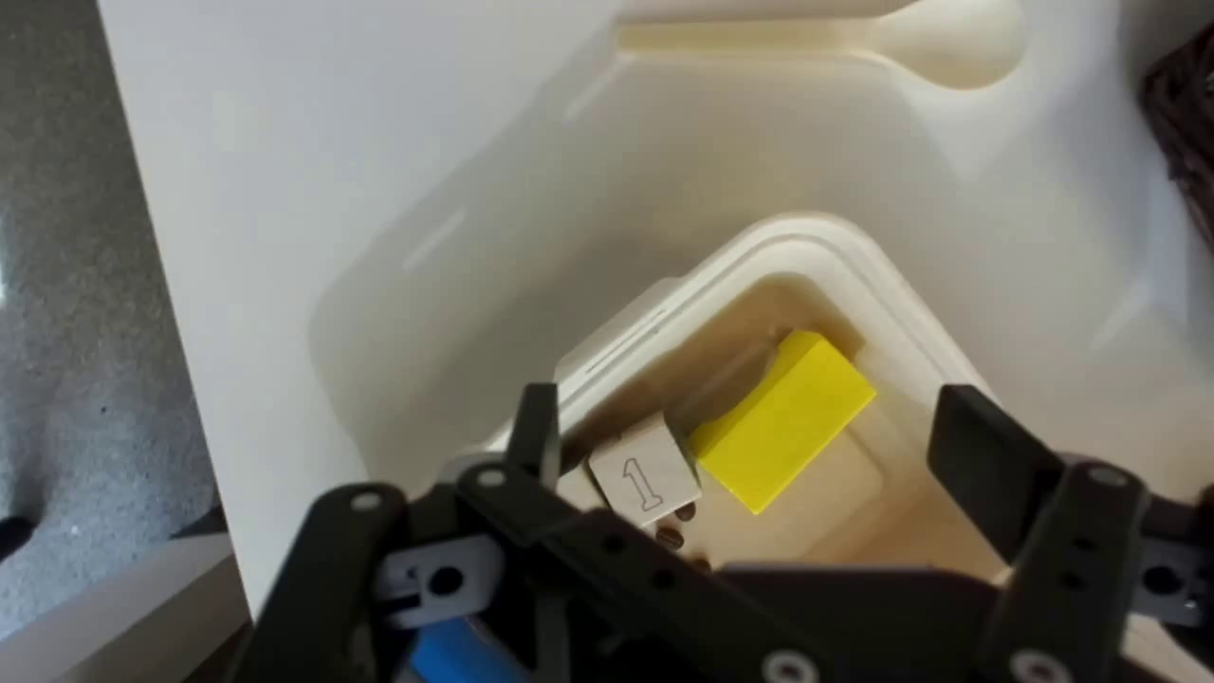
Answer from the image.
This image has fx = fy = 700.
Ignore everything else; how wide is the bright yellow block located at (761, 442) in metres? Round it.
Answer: 0.03
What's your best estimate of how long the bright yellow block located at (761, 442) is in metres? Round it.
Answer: 0.06
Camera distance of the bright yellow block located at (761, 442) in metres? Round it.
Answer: 0.24
